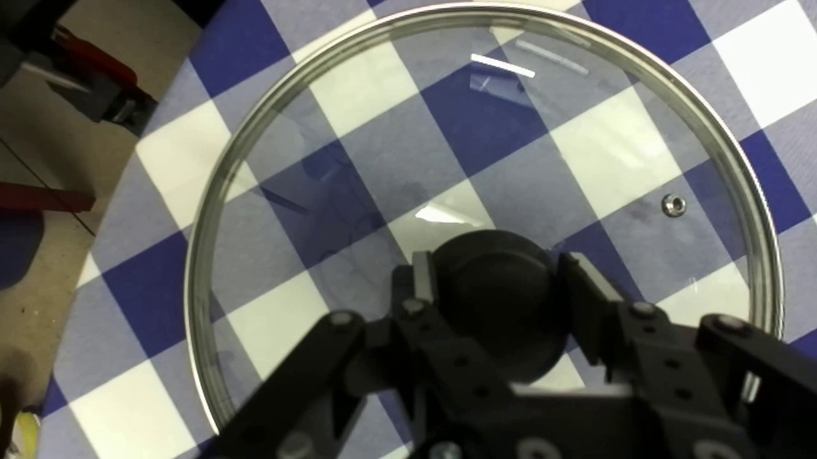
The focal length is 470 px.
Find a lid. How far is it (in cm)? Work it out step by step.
Location: (480, 116)
Edge pixels: (191, 239), (740, 148)
Apparent size = √((740 − 191)² + (239 − 148)²) = 556 px
True size ≈ 23.5 cm
Distance = focal length × true size / apparent size = 470 × 23.5 / 556 = 19.9 cm
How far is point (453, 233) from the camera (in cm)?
20.7
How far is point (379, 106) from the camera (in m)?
0.205
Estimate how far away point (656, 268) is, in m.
0.204
